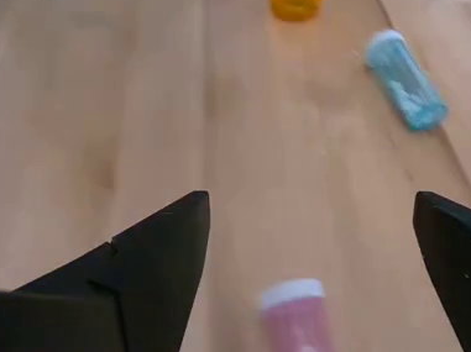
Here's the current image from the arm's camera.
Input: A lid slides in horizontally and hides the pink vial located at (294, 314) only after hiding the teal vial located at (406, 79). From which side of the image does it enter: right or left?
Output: right
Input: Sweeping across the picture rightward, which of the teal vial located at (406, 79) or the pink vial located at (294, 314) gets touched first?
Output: the pink vial
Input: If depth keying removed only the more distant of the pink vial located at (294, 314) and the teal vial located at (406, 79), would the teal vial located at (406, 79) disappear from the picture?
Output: yes
